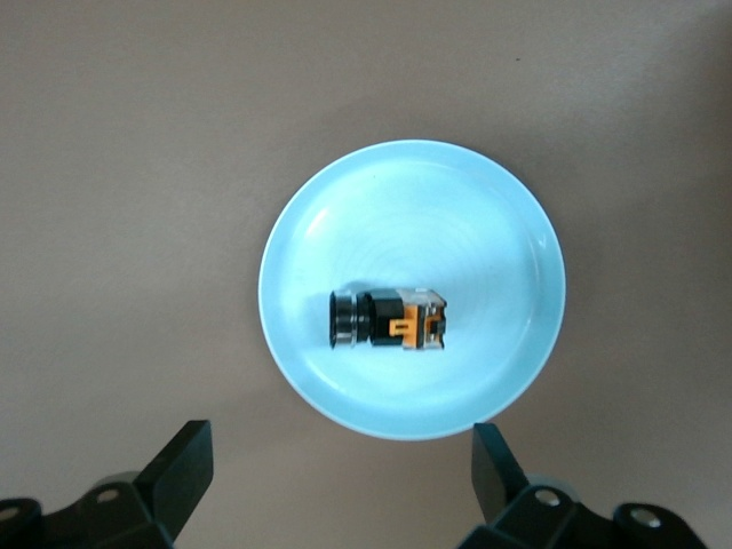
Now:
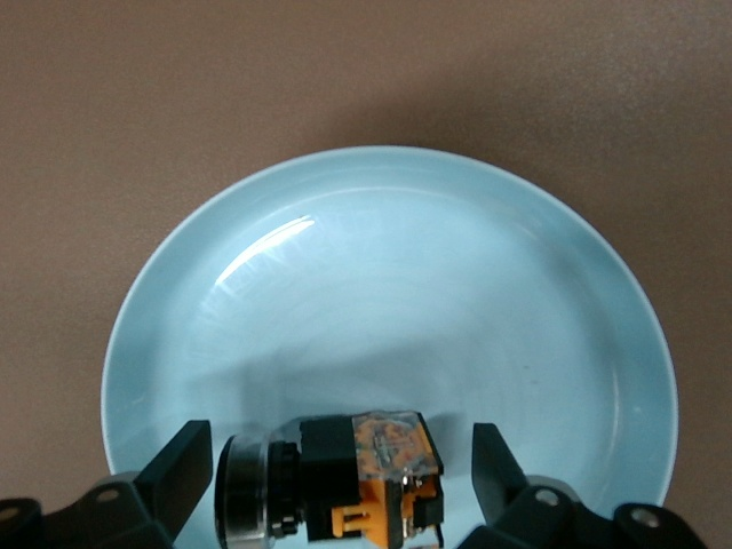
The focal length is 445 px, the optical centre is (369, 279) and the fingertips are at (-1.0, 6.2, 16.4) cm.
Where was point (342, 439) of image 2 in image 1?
[392, 292]
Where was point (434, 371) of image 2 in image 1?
[440, 265]
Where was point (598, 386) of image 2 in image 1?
[529, 274]
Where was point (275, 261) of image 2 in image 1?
[357, 200]
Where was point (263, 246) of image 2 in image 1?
[350, 191]
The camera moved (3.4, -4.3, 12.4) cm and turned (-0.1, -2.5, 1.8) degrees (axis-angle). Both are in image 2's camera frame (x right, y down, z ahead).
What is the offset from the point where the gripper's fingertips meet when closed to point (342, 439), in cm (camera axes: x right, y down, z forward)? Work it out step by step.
Same point in image 1: (392, 292)
Lens distortion: small
Corrected for the turn = (392, 292) rotated by (0.1, 2.5, -1.8) degrees = (412, 290)
Parallax in y = 290 - 439 = -149 px
Pixels from centre = 290 - 279 = 11 px
Depth = (focal length * move down - pixels from centre * move ahead) / parallax = (445 * (-4.3) - 11 * 12.4) / (-149) = (-1913.5 - 136.4) / (-149) = -2049.9 / (-149) = 13.8 cm
Right of the camera = (x - centre x) * depth / focal length = (342 - 369) * 13.8 / 445 = -0.8 cm
Down from the camera = (y - centre y) * depth / focal length = (439 - 279) * 13.8 / 445 = 5.0 cm
Offset = (right, down, depth) - fingertips = (-0.8, 5.0, 13.8) - (-1.0, 6.2, 16.4) = (0.2, -1.2, -2.6) cm
Between the fingers? maybe
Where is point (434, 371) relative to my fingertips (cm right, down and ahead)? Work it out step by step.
Same point in image 1: (440, 265)
Lens distortion: small
Corrected for the turn = (440, 265) rotated by (0.1, 2.5, -1.8) degrees = (460, 262)
Parallax in y = 262 - 371 = -109 px
Pixels from centre = 262 - 279 = -17 px
Depth = (focal length * move down - pixels from centre * move ahead) / parallax = (445 * (-4.3) - (-17) * 12.4) / (-109) = (-1913.5 - (-210.8)) / (-109) = -1702.7 / (-109) = 15.6 cm
Right of the camera = (x - centre x) * depth / focal length = (434 - 369) * 15.6 / 445 = 2.3 cm
Down from the camera = (y - centre y) * depth / focal length = (371 - 279) * 15.6 / 445 = 3.2 cm
Offset = (right, down, depth) - fingertips = (2.3, 3.2, 15.6) - (-1.0, 6.2, 16.4) = (3.3, -3.0, -0.8) cm
Between the fingers? no
